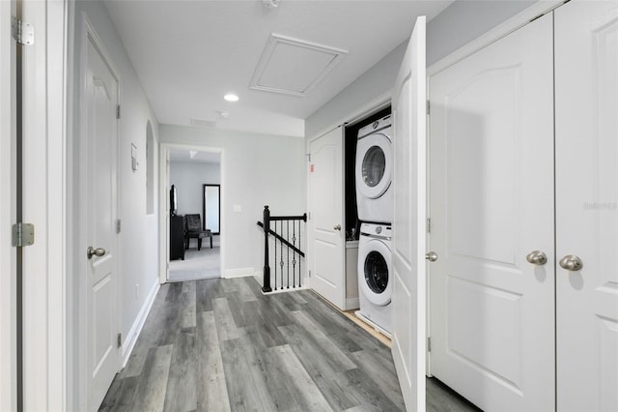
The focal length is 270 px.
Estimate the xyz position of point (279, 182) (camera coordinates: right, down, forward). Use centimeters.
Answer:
(-51, -41, 474)

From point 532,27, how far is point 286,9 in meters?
1.30

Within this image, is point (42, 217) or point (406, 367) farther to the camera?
point (406, 367)

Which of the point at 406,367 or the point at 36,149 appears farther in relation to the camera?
the point at 406,367

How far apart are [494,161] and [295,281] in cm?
380

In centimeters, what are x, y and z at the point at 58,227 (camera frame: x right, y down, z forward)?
(-98, 9, 108)

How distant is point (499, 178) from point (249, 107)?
9.35 feet

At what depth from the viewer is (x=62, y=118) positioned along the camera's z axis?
42.8 inches

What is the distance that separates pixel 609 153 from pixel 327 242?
2482mm

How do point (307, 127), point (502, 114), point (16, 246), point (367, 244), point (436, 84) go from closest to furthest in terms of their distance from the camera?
point (16, 246) < point (502, 114) < point (436, 84) < point (367, 244) < point (307, 127)

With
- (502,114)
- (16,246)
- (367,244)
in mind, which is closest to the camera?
(16,246)

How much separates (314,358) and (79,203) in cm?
176

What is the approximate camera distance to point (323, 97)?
3.07 meters

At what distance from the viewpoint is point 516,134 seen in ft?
4.33

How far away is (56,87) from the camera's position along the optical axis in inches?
42.6

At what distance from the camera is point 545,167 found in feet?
3.97

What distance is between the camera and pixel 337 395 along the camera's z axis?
165cm

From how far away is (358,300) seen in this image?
303cm

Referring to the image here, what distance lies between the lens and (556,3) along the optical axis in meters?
1.15

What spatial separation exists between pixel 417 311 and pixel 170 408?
1441 mm

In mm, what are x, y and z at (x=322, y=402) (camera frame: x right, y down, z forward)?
(75, 1129, 1579)

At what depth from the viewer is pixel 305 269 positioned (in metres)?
3.87

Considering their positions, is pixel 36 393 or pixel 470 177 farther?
pixel 470 177
